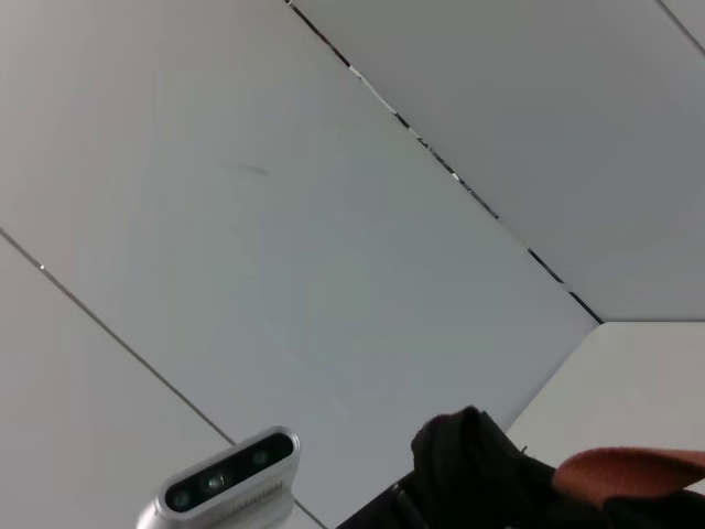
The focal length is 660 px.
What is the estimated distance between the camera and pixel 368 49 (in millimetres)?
711

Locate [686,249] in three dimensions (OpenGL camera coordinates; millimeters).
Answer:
(278, 14, -573)

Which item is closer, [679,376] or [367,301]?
[679,376]

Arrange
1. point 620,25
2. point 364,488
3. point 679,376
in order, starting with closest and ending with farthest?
point 620,25, point 679,376, point 364,488

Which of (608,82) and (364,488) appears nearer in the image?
(608,82)

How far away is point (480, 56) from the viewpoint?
1.898 feet

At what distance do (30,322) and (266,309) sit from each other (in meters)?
0.241

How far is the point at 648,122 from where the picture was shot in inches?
19.30

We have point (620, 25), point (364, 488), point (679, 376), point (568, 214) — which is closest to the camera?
point (620, 25)

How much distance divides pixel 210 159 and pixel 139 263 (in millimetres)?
138

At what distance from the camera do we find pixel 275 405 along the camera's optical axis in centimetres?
73.8

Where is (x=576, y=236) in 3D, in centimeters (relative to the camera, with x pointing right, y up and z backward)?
(22.4, 3.1, -69.2)

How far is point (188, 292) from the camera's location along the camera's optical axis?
727 mm

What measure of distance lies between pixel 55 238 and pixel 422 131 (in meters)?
0.414

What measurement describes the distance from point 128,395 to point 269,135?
0.321 m

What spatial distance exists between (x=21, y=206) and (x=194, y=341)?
0.741 feet

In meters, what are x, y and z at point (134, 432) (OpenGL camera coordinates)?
(-0.237, -0.176, -0.709)

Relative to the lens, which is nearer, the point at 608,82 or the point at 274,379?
the point at 608,82

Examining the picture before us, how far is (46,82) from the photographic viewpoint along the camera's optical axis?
71.2cm

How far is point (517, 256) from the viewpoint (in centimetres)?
79.7

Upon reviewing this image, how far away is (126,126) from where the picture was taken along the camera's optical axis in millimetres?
724

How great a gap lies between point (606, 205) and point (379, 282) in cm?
26.6

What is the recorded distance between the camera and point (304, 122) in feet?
2.491
